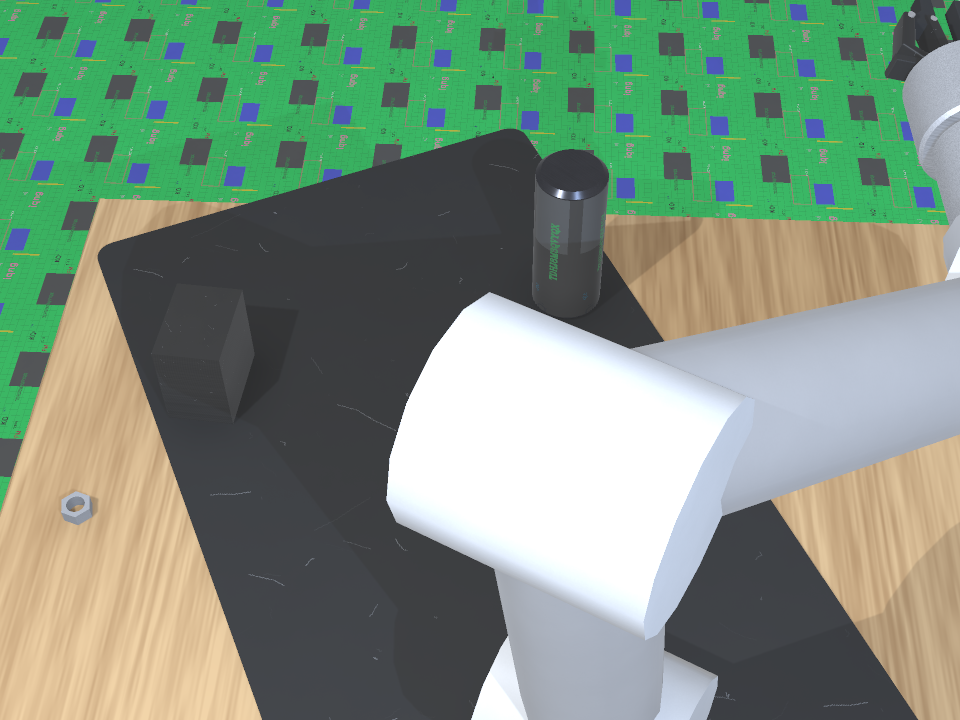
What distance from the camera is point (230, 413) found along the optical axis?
107.2 centimetres

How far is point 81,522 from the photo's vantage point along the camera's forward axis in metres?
1.028

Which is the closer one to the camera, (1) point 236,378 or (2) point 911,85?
(2) point 911,85

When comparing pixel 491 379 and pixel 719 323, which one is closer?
pixel 491 379

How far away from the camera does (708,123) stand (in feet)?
8.522

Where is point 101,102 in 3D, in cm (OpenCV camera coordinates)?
(-67.9, -46.2, 264.7)

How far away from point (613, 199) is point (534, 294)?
1.359m

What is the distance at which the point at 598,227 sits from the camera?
1.078 metres

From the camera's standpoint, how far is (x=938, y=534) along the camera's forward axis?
40.07 inches

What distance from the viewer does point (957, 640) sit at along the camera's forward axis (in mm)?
965

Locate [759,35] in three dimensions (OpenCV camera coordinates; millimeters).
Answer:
(522, -606, 2756)

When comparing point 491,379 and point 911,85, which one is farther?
point 911,85

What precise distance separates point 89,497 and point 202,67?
1.809 meters

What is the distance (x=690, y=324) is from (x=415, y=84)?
5.328ft

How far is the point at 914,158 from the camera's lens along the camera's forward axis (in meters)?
2.535

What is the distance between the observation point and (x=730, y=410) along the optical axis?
0.515 meters

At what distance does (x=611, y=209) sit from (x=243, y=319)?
4.757ft
